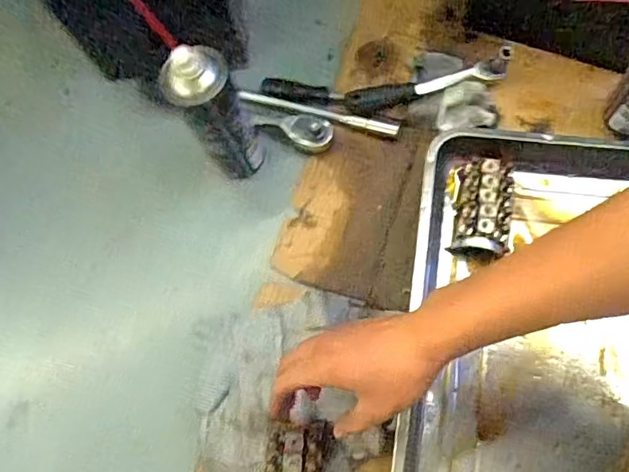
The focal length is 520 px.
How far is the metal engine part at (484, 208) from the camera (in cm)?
59.8
